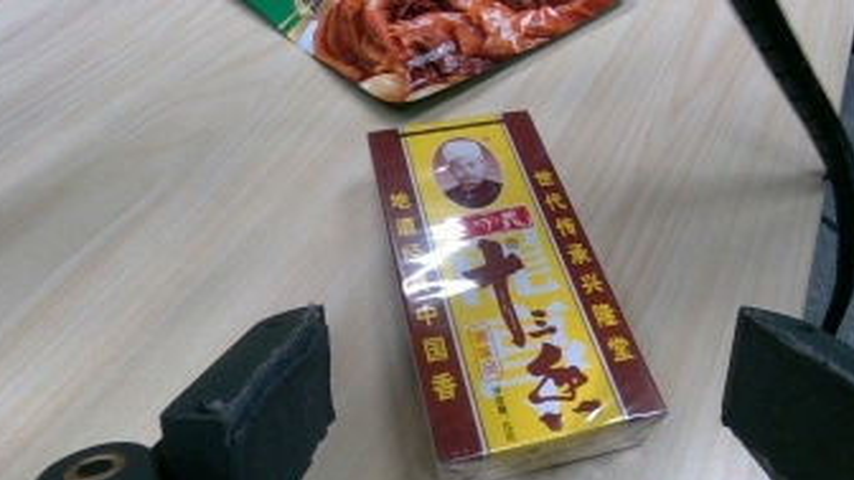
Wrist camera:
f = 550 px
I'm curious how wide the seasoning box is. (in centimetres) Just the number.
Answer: 5.7
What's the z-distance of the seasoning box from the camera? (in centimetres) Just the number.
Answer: 15.4
